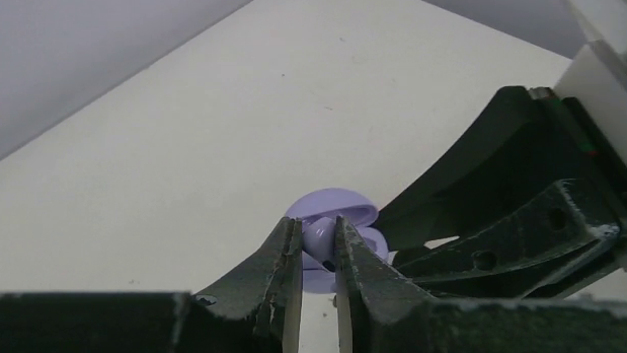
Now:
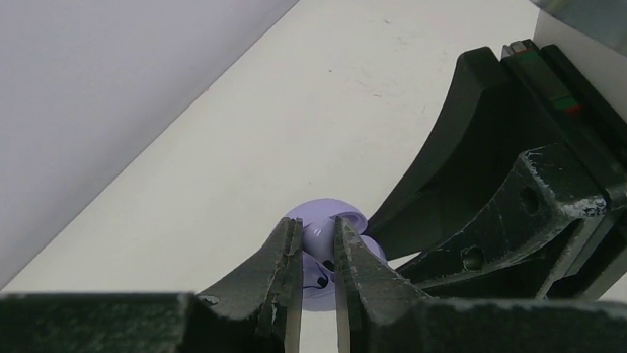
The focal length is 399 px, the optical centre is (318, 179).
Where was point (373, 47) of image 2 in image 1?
[327, 61]
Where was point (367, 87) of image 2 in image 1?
[319, 99]
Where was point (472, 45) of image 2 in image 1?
[419, 77]
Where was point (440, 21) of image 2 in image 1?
[391, 50]
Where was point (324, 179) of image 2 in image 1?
[271, 182]
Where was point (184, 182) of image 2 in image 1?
[112, 165]
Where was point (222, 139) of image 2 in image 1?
[160, 125]
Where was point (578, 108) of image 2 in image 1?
[595, 156]
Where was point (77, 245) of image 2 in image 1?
out of view
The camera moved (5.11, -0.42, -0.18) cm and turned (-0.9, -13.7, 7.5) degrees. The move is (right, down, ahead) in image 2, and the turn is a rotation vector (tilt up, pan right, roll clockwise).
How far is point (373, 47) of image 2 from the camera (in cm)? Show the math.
In image 1: (327, 61)
Lens distortion: small
Corrected for the turn = (327, 61) rotated by (0.9, 13.7, -7.5) degrees = (408, 44)
Disparity in x = 408 - 373 = 35 px
Pixels from centre = 408 - 318 = 90 px
Depth = (focal length * move right - pixels from centre * move ahead) / disparity = (399 * 5.11 - 90 * (-0.18)) / 35 = (2038.89 - (-16.2)) / 35 = 2055.09 / 35 = 58.7 cm
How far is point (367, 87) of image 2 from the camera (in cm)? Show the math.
In image 1: (319, 99)
Lens distortion: small
Corrected for the turn = (319, 99) rotated by (0.9, 13.7, -7.5) degrees = (405, 84)
Disparity in x = 405 - 367 = 38 px
Pixels from centre = 405 - 318 = 87 px
Depth = (focal length * move right - pixels from centre * move ahead) / disparity = (399 * 5.11 - 87 * (-0.18)) / 38 = (2038.89 - (-15.66)) / 38 = 2054.55 / 38 = 54.1 cm
